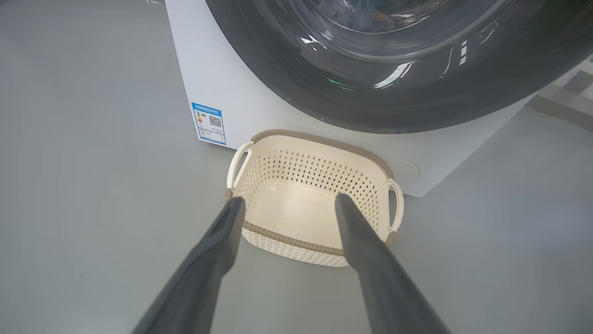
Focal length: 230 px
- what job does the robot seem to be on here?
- doing laundry
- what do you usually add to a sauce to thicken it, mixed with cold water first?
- cornstarch
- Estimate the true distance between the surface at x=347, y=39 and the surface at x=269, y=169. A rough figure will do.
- The distance separating the surface at x=347, y=39 and the surface at x=269, y=169 is roughly 31 cm.
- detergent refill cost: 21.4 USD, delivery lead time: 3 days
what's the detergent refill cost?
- 21.4 USD
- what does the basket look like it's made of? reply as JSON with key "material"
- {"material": "plastic"}
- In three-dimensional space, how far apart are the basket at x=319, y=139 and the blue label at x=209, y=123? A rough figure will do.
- The distance of the basket at x=319, y=139 from the blue label at x=209, y=123 is about 25 cm.
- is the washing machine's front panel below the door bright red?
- No, the front panel is white.
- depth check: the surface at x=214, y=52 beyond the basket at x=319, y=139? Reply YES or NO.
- NO
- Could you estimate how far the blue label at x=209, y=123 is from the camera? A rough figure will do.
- Measured from the camera, the blue label at x=209, y=123 is 51 cm away.
